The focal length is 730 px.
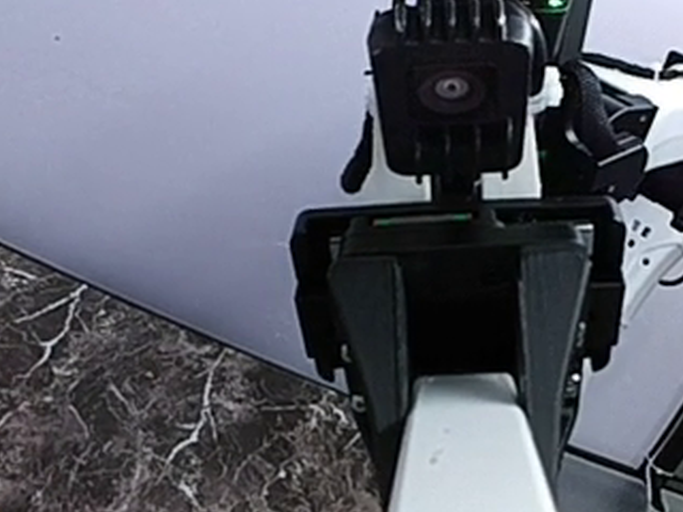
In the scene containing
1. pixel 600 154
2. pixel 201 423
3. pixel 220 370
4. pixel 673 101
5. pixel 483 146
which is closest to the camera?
pixel 483 146

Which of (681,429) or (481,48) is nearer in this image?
(481,48)

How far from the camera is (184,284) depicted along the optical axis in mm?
839

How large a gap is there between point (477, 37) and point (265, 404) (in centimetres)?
59.6

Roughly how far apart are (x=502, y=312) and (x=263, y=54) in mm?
588

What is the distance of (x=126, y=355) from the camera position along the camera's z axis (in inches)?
27.39

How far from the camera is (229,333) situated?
85.2cm

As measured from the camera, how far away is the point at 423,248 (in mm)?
205

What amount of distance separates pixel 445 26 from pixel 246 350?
73.3 centimetres

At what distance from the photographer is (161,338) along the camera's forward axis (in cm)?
74.4

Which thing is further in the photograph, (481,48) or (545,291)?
(545,291)

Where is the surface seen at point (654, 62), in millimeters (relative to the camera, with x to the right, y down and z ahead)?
(305, -198, 667)

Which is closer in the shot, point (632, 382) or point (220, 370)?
point (220, 370)

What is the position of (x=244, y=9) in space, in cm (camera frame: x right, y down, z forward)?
(-10.4, -25.3, 72.6)

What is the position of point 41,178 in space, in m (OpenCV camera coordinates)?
(-0.361, -0.097, 0.831)

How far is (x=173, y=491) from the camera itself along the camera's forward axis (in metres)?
0.556

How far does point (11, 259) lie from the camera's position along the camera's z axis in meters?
0.767

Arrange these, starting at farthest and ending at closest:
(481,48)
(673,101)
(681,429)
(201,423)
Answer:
(681,429)
(201,423)
(673,101)
(481,48)

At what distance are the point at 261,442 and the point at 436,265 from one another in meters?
0.486

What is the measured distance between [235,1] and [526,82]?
0.624 meters

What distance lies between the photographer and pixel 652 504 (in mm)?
771

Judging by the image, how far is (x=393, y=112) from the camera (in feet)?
0.568

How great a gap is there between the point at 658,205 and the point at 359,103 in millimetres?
333
